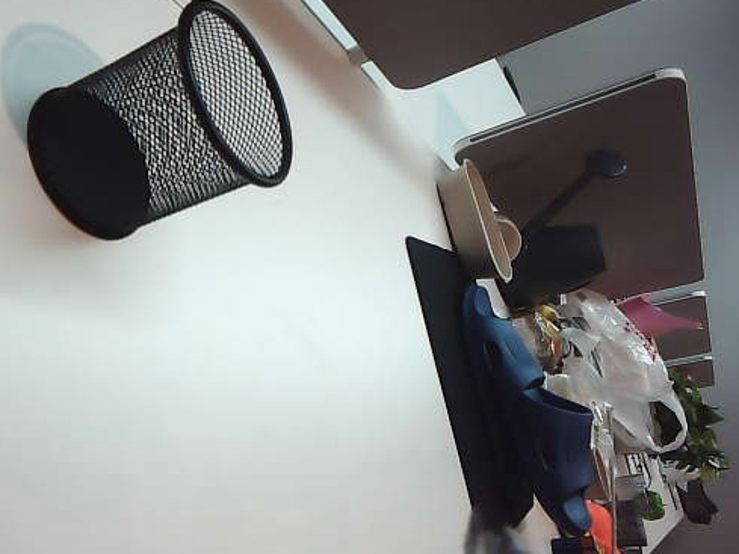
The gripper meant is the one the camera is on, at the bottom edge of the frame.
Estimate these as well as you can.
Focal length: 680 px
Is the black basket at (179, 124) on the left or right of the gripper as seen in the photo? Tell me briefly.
Left.
